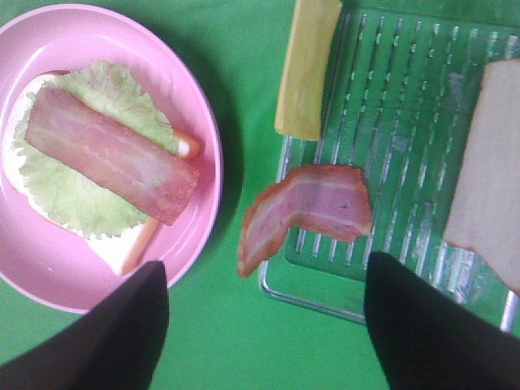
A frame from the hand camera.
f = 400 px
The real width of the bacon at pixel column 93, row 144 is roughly 43mm.
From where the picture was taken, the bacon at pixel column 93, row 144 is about 274mm away.
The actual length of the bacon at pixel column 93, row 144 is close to 129mm.
